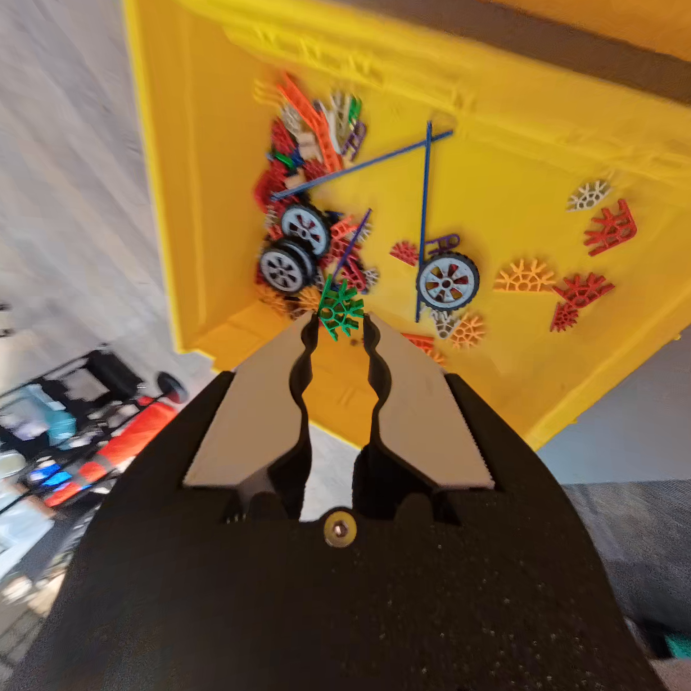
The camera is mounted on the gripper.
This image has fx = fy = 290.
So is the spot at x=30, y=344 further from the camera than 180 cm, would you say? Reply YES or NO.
YES.
